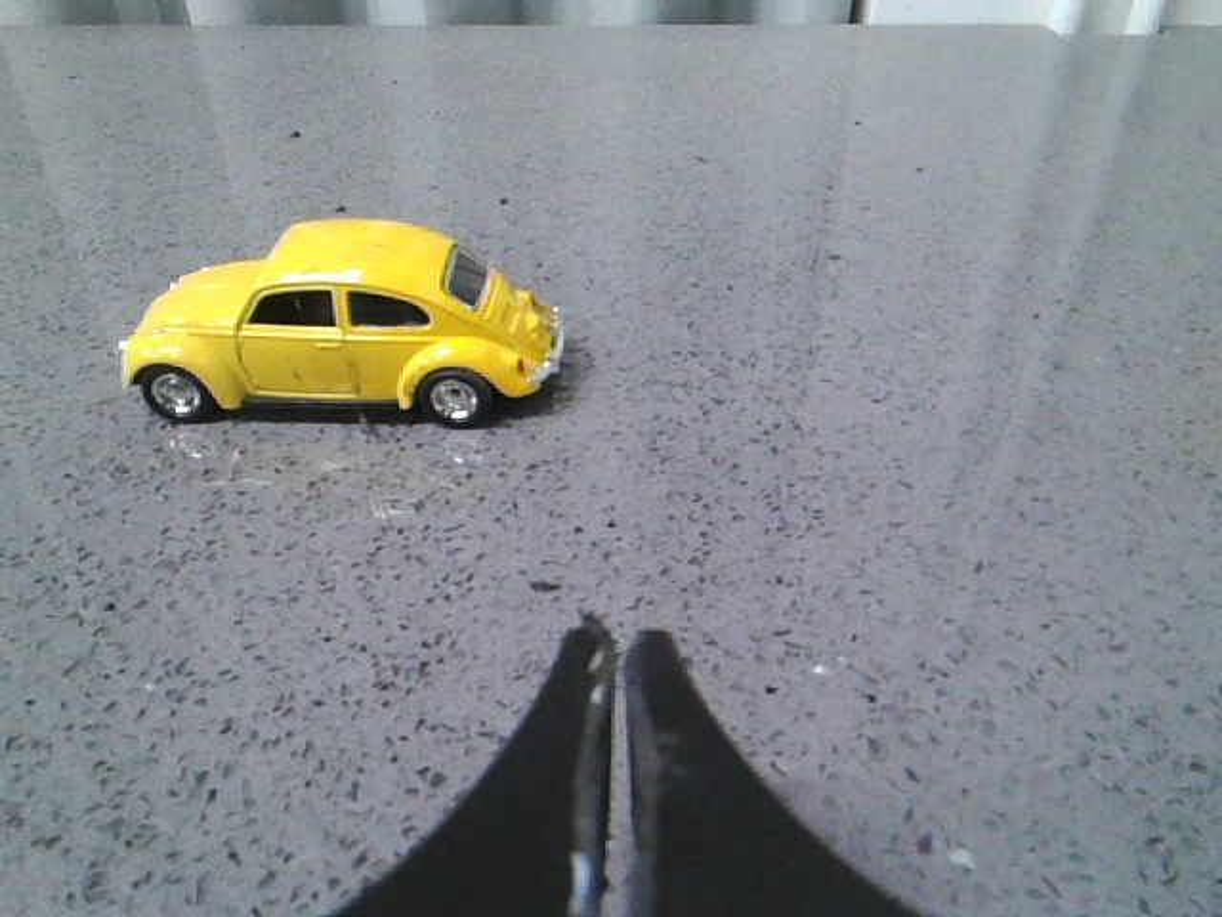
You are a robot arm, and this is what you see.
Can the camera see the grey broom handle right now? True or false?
False
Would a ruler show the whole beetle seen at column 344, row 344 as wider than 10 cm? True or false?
False
